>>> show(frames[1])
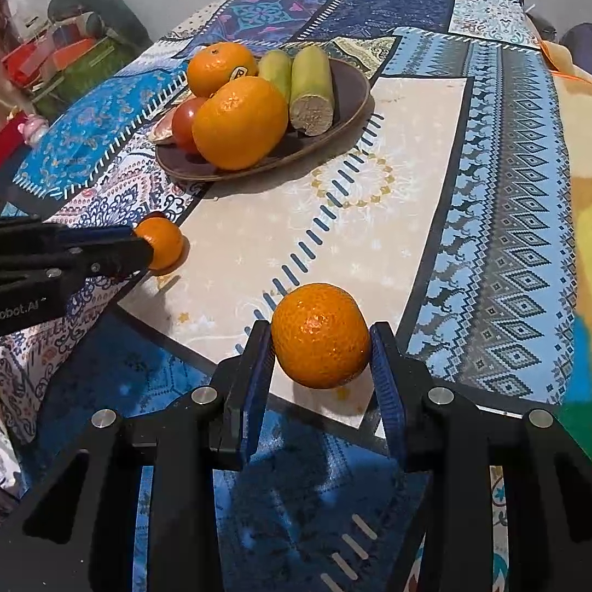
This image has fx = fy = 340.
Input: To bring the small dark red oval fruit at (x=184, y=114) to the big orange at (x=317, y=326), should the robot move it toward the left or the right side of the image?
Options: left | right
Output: right
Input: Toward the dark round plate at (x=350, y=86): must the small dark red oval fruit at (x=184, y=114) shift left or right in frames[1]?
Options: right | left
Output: right
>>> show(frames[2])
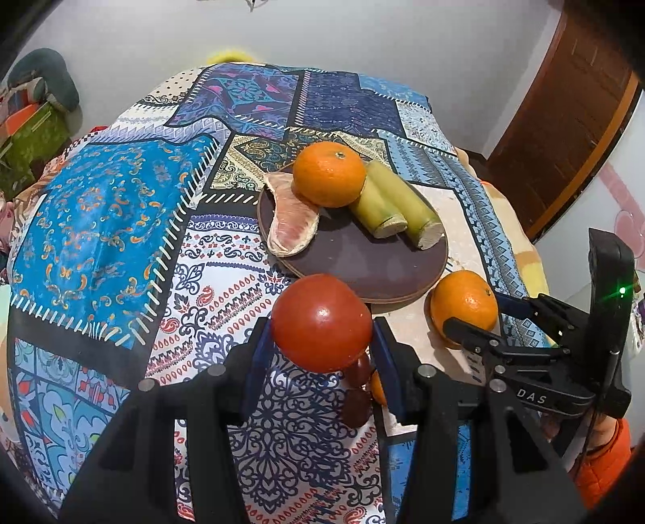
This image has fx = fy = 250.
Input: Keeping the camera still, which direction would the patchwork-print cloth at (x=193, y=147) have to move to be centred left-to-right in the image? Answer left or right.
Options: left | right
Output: right
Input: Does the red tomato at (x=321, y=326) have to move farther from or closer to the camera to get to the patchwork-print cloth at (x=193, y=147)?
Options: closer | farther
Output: farther
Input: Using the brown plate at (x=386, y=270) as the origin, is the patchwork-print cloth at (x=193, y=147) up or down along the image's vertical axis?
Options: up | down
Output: up
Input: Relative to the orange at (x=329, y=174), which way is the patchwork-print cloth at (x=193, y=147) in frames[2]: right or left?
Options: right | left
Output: left
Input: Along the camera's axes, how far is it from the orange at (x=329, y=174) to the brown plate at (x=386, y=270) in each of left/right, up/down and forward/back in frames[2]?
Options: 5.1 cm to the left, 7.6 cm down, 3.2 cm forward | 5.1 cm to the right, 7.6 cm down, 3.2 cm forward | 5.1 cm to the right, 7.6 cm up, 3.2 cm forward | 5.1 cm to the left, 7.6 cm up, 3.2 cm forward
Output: 5.1 cm to the right, 7.6 cm down, 3.2 cm forward
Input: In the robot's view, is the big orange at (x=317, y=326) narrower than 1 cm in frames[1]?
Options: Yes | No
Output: No
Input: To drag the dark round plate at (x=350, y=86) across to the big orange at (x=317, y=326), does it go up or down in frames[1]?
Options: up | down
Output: down
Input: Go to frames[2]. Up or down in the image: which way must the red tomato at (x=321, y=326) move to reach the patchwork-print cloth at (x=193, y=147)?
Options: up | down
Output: up
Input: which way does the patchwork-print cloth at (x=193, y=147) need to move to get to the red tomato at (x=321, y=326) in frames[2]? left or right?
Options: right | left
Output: right
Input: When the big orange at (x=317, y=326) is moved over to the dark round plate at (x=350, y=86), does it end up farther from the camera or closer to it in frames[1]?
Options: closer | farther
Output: farther
